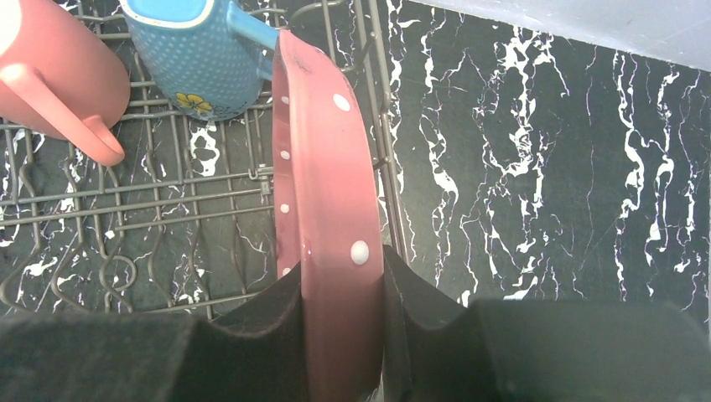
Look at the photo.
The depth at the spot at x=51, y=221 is 280 mm.
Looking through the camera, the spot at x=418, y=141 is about 344 mm away.
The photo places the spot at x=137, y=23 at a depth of 194 mm.
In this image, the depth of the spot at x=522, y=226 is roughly 358 mm.
